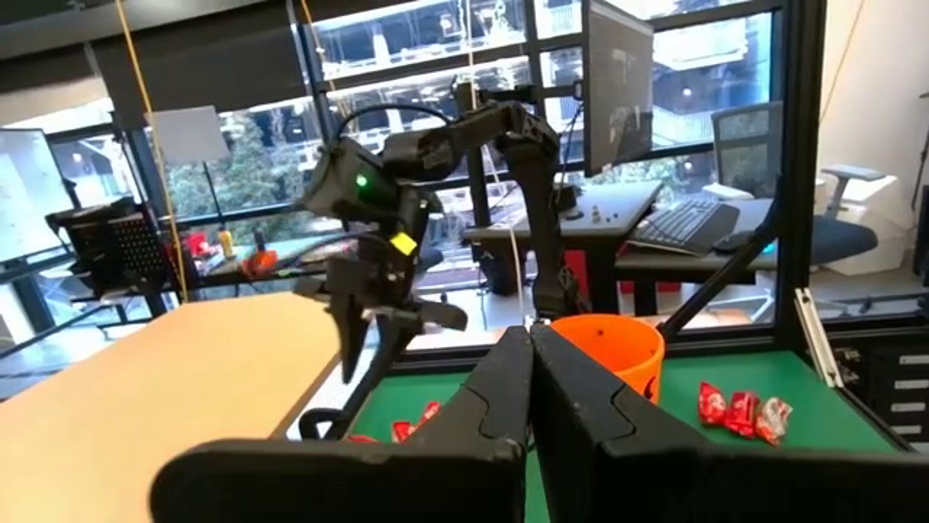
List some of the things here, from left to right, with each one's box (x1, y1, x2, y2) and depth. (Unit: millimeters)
- black mesh chair: [46, 198, 179, 318], 2161 mm
- black computer monitor: [582, 0, 653, 176], 1124 mm
- black keyboard: [630, 199, 740, 256], 1198 mm
- red candy wrapper: [698, 382, 726, 426], 635 mm
- office chair: [708, 102, 878, 321], 2919 mm
- red candy wrapper: [723, 391, 759, 439], 606 mm
- red candy wrapper: [755, 397, 793, 446], 586 mm
- white cardboard box: [827, 176, 913, 276], 2807 mm

